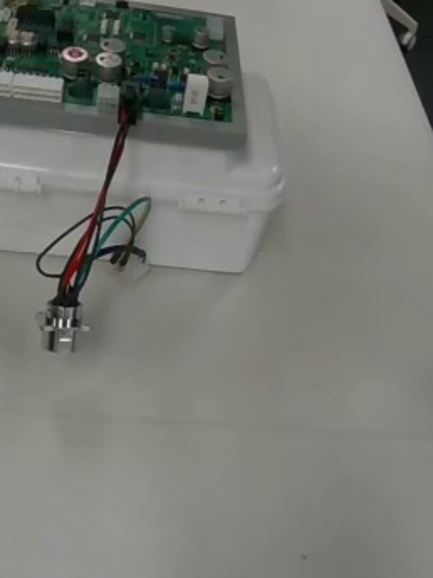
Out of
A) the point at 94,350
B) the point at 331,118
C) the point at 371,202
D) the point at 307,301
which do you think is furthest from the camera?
the point at 331,118

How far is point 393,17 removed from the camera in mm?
2255

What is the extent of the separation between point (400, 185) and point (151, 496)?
0.42 m

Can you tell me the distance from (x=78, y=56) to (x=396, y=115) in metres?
0.45

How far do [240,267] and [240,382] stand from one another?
96mm

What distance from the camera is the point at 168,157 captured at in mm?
451

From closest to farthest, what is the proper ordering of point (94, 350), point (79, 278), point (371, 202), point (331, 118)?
point (79, 278) → point (94, 350) → point (371, 202) → point (331, 118)

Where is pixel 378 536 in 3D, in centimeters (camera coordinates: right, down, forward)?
(10.4, 15.9, 43.0)

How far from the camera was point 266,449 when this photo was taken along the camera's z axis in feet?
1.50

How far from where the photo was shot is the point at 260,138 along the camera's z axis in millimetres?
503

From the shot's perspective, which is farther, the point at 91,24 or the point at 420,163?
the point at 420,163

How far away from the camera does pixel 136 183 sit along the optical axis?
1.496ft

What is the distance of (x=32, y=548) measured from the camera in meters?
0.39

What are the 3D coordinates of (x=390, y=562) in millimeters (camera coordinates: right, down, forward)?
(109, 171, 421)

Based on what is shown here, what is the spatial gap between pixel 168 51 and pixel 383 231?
0.887 ft

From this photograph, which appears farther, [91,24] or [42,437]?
[91,24]

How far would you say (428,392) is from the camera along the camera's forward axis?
0.51m

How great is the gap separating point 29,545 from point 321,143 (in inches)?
19.16

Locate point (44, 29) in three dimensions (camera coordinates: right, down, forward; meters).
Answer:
(-0.127, -0.193, 0.478)

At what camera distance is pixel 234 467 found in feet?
1.46

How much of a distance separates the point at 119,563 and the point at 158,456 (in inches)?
2.81

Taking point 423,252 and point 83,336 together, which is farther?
point 423,252

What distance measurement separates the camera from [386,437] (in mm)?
478
